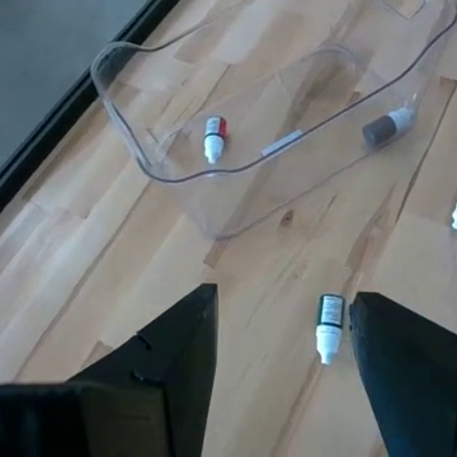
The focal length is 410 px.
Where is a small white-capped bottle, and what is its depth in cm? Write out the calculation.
Position in the image: (330, 304)
Edge pixels: (326, 363), (332, 295)
Apparent span = √((332 - 326)² + (363 - 295)²) = 68 px
True span ≈ 4.8 cm
Depth = focal length × true span / apparent span = 410 × 4.8 / 68 = 28.9 cm
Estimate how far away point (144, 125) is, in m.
0.440
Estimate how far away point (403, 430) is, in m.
0.080
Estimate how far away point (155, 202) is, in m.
0.390
